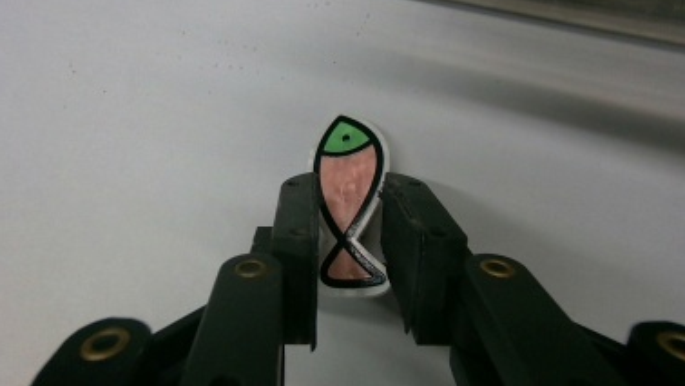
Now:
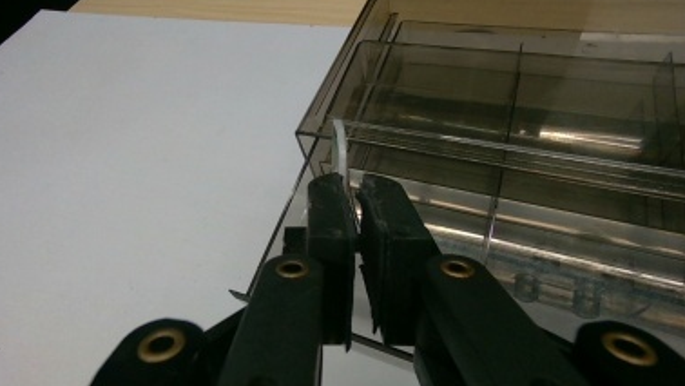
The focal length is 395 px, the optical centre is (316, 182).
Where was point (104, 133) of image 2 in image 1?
out of view
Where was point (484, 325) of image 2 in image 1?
on the gripper
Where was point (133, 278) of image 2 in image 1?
[73, 60]
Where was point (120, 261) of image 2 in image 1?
[52, 37]
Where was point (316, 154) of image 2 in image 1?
moved
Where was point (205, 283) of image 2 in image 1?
[194, 63]
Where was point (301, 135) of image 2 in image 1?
moved
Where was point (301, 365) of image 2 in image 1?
on the gripper
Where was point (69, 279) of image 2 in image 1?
out of view
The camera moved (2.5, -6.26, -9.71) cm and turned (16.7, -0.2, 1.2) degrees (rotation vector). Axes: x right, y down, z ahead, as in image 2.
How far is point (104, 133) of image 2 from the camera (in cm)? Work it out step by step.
Match in image 1: out of view, so can't triangulate
Estimated depth: about 34.9 cm
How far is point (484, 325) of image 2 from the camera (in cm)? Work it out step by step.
Match in image 1: it moves with the camera, so can't triangulate
Estimated depth: about 5.6 cm
